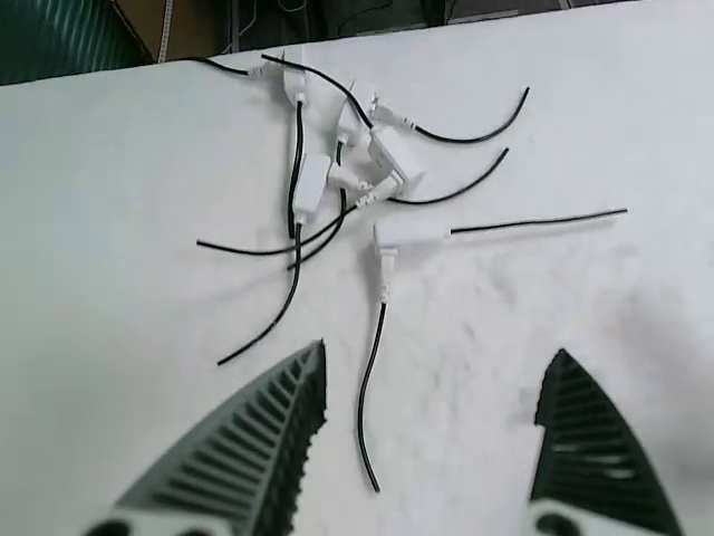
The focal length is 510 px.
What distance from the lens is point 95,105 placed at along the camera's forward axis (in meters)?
0.437

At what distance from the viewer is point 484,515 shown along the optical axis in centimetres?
31.2

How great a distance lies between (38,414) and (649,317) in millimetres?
430

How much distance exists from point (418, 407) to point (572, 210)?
18.5cm

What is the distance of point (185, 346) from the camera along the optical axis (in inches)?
14.29

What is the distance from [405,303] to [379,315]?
0.068 ft

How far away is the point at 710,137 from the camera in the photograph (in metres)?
0.390

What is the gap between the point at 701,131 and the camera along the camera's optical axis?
0.393 m

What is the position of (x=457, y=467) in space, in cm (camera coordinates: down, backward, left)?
(13.0, -32.3, -7.1)

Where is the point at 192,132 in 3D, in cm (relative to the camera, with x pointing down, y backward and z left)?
(-10.8, -42.1, 12.7)

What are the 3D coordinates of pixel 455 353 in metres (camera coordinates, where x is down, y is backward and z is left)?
(0.062, -0.349, -0.076)

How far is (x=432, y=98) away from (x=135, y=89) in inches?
10.02

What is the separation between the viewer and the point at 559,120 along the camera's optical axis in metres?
0.403

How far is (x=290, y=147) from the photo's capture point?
411mm

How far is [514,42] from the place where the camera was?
0.430 meters

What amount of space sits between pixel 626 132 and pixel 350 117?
21.5cm

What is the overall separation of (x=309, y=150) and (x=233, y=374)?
0.611 ft

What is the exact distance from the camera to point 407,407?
338 millimetres
